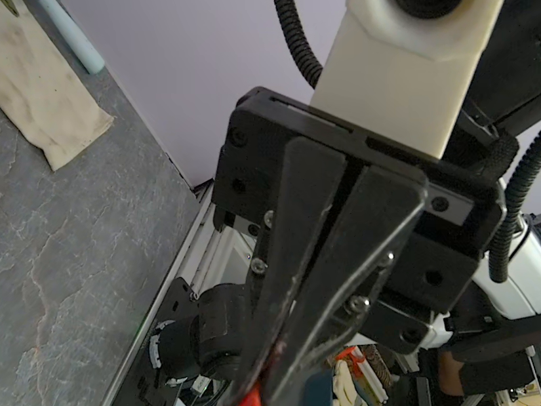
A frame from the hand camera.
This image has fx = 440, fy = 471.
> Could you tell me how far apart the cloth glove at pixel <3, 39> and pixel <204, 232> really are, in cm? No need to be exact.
around 36 cm
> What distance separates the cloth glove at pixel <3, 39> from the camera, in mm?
around 461 mm
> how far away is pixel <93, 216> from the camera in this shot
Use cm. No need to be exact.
around 50 cm
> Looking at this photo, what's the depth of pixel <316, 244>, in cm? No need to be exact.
around 12 cm
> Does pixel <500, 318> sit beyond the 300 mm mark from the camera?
yes
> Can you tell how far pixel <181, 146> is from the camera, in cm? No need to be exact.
around 72 cm
